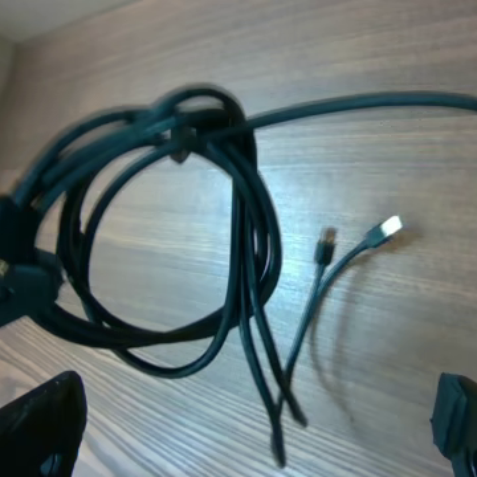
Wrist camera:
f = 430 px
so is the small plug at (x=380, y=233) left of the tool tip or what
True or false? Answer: False
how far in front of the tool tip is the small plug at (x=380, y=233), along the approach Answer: 26.6 cm
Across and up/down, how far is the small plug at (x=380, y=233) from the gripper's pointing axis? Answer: Right: 9.7 cm and down: 7.9 cm
